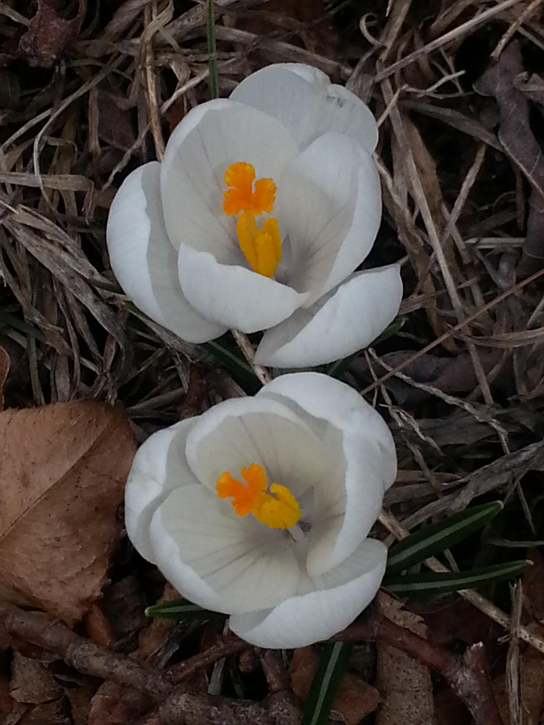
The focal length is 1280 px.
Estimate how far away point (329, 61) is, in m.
0.252
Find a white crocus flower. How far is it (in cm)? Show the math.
Location: (261, 222)
Opposite edges: (257, 359), (294, 64)
Span in the image = √((294 − 257)² + (359 − 64)²) = 297 px
Actual span ≈ 5.2 cm
Depth = focal length × actual span ÷ span in the image = 1280 × 5.2 ÷ 297 = 22.4 cm
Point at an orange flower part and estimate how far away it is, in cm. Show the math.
Location: (260, 497)
Opposite edges: (219, 476), (299, 518)
Span in the image = √((299 − 219)² + (518 − 476)²) = 90 px
Actual span ≈ 1.5 cm
Depth = focal length × actual span ÷ span in the image = 1280 × 1.5 ÷ 90 = 21.3 cm
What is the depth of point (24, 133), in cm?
26.6
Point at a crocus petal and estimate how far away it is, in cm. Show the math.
Location: (357, 457)
Opposite edges: (326, 375), (354, 548)
Span in the image = √((354 − 326)² + (548 − 375)²) = 175 px
Actual span ≈ 2.8 cm
Depth = focal length × actual span ÷ span in the image = 1280 × 2.8 ÷ 175 = 20.5 cm
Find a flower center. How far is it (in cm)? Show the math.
Location: (247, 212)
Opposite edges: (239, 161), (269, 275)
Span in the image = √((269 − 239)² + (275 − 161)²) = 118 px
Actual span ≈ 2.1 cm
Depth = focal length × actual span ÷ span in the image = 1280 × 2.1 ÷ 118 = 22.8 cm
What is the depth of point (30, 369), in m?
0.260
